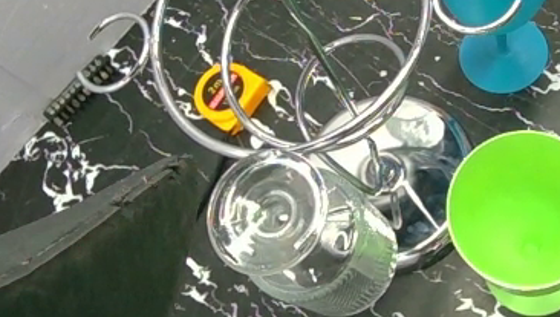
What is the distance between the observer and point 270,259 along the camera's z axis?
28.9 cm

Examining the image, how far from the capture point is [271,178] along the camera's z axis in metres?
0.302

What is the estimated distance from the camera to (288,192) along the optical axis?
297 millimetres

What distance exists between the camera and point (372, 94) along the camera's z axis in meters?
0.569

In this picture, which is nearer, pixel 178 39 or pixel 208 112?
pixel 208 112

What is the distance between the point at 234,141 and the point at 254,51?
9.1 centimetres

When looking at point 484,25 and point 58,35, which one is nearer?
point 484,25

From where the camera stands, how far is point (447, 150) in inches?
20.29

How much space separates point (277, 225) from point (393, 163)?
245 mm

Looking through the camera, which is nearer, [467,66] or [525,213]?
[525,213]

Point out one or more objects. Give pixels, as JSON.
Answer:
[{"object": "shorter loop stand", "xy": [305, 20]}, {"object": "orange tape measure", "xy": [250, 92]}, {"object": "ribbed clear wine glass", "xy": [299, 235]}]

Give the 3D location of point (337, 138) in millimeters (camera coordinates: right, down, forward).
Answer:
(27, -9, 303)

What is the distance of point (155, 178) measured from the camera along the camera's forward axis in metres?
0.135

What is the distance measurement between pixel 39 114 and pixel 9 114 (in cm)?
2.9

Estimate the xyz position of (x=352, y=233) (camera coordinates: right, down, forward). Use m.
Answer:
(0.036, 0.035, 0.319)

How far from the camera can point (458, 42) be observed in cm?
55.4

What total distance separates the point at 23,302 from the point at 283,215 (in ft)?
0.675

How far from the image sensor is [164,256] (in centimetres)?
14.0
